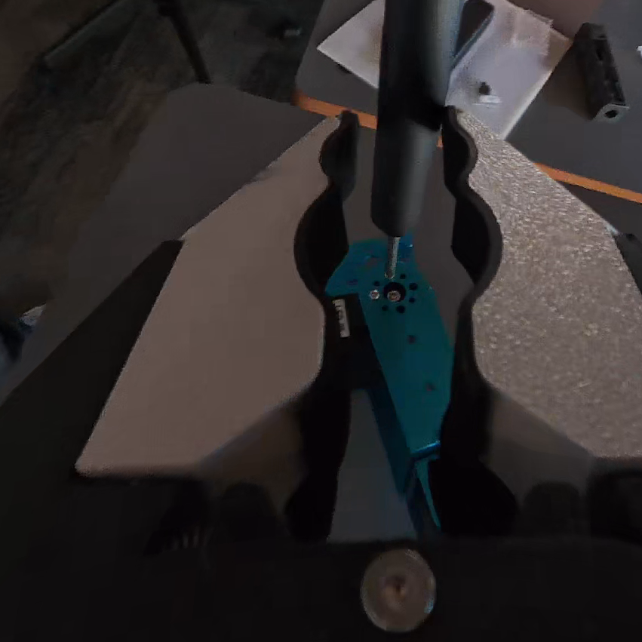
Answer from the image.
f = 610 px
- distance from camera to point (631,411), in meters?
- It's 0.069 meters away.
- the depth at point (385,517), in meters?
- About 0.251 meters from the camera.
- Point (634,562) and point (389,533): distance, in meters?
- Looks like 0.202 meters.
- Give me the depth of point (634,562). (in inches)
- I'd say 2.2 inches.
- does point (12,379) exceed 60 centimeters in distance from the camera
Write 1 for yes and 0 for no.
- 0
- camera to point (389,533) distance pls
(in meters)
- About 0.250 meters.
